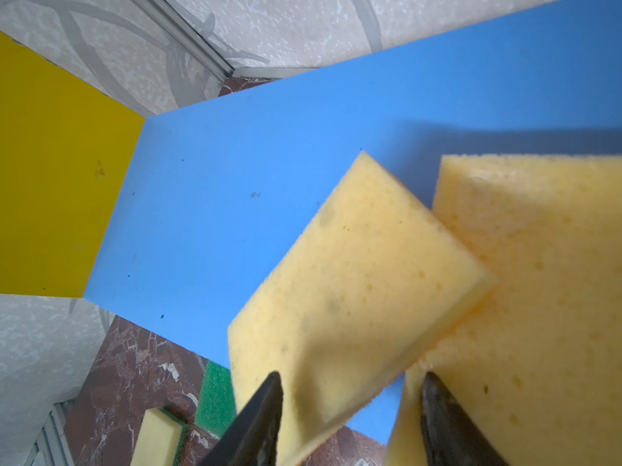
Q: If x runs from the photo's left edge rightward, is the green sponge at (217,408)'s x minus the pale sponge at (377,279)'s x negative?
A: Yes
Q: Which direction, right or left, should a viewer glance to move from the pale sponge at (377,279) over to the green sponge at (217,408) in this picture?
A: Left
Q: To bring the camera into contact with one of the green sponge at (217,408) or the pale sponge at (377,279), which needs less travel?
A: The pale sponge
